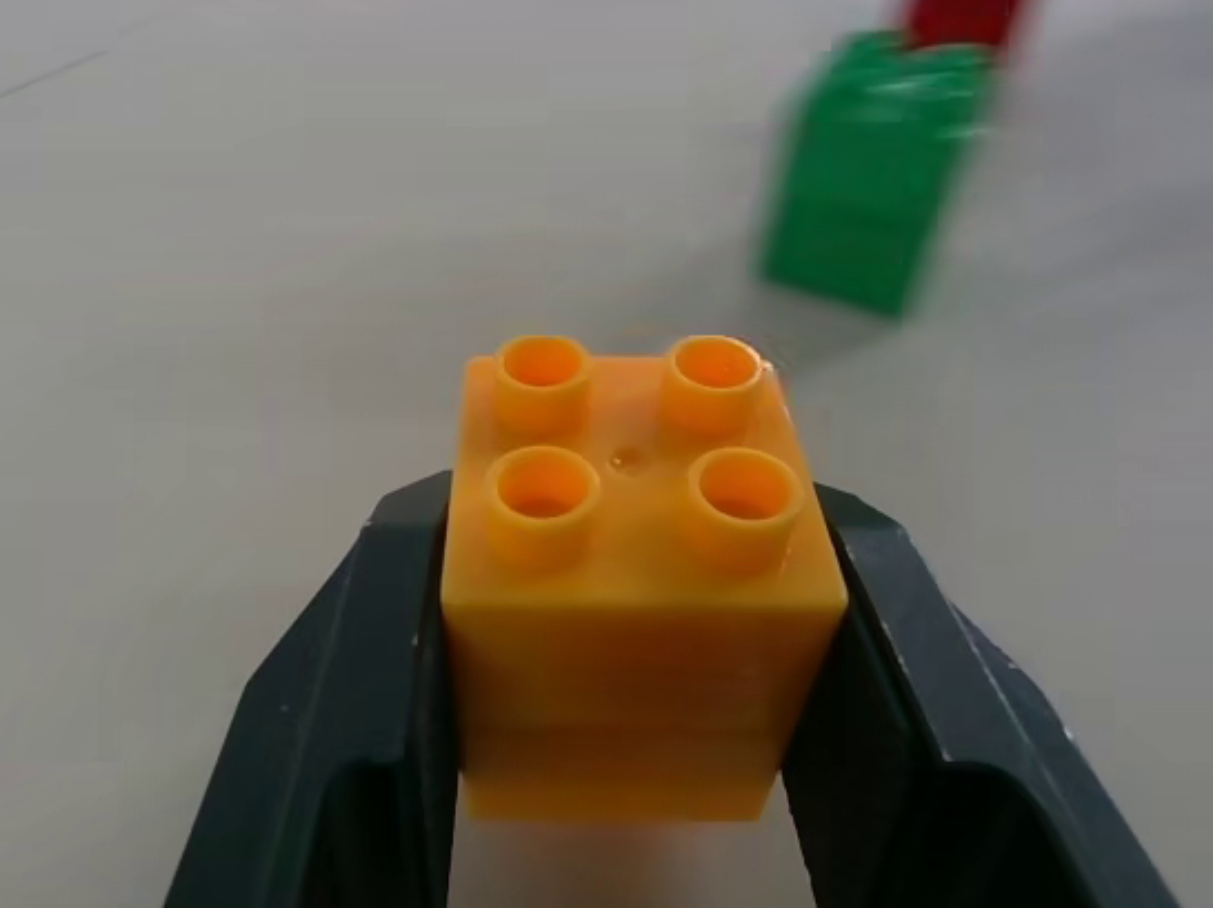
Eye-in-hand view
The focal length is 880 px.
How long is the orange-yellow cube, as best you can tell (mm)? Answer: 46 mm
How wide does the hand have to open to take the orange-yellow cube (mm)? Answer: 31 mm
